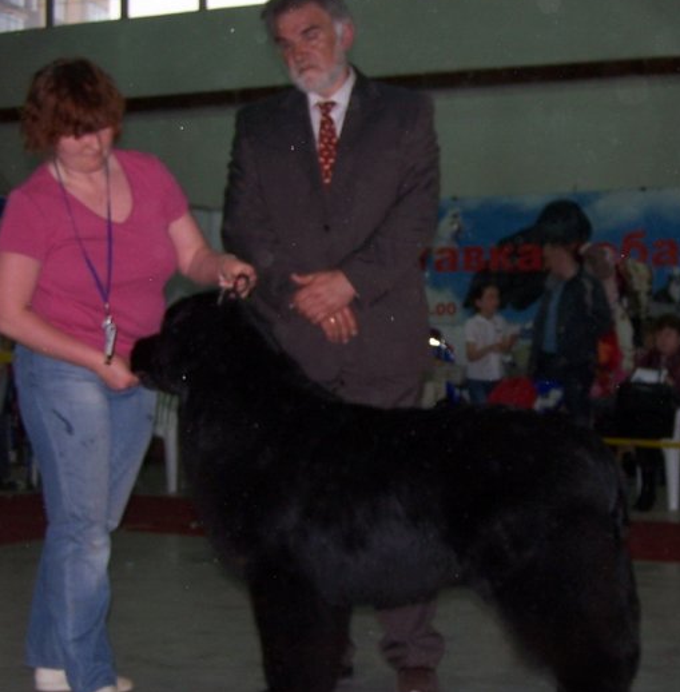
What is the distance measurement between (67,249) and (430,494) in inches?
44.0

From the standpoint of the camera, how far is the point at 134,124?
56.7ft

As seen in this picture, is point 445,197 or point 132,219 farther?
point 445,197

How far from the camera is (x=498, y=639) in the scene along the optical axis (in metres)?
4.35

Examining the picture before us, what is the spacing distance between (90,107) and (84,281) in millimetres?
427

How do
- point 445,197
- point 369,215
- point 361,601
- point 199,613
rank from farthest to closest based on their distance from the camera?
point 445,197, point 199,613, point 369,215, point 361,601

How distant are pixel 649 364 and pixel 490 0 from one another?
691cm

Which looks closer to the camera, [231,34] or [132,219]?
[132,219]

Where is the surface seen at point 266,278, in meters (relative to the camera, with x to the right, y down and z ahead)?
(-0.20, -0.18, 3.64)

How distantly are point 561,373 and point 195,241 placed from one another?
6167 mm

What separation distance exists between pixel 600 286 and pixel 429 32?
679cm

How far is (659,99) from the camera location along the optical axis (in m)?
14.4

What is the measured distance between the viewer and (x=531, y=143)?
15.0m

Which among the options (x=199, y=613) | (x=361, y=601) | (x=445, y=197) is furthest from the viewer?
(x=445, y=197)

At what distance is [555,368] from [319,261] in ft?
19.9

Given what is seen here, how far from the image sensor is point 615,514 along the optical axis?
9.45 ft

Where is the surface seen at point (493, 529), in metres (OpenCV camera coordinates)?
(0.32, 0.39, 2.84)

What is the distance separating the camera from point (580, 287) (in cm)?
934

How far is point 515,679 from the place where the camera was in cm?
380

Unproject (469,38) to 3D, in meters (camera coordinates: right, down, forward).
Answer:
(1.47, -3.48, 15.31)

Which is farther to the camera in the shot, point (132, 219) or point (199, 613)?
point (199, 613)

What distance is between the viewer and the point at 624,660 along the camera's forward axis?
2.81 metres

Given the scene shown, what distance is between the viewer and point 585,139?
1470cm
